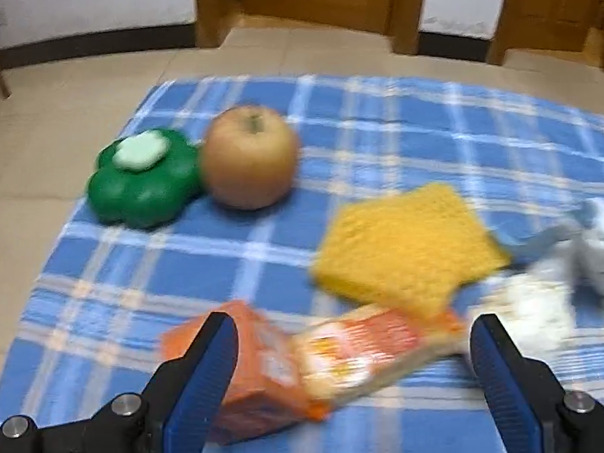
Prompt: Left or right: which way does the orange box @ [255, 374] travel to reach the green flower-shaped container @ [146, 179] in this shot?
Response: Left

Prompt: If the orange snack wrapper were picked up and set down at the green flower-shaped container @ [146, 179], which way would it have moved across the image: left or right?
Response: Left

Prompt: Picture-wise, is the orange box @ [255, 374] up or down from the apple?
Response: Down

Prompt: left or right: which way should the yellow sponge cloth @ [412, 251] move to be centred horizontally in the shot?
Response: Left

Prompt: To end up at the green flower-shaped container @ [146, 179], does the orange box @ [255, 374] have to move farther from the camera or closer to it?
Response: Farther

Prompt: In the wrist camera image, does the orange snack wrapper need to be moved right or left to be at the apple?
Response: Left

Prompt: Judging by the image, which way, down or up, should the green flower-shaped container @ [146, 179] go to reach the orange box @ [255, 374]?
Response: Down

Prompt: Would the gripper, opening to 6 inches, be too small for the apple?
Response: No

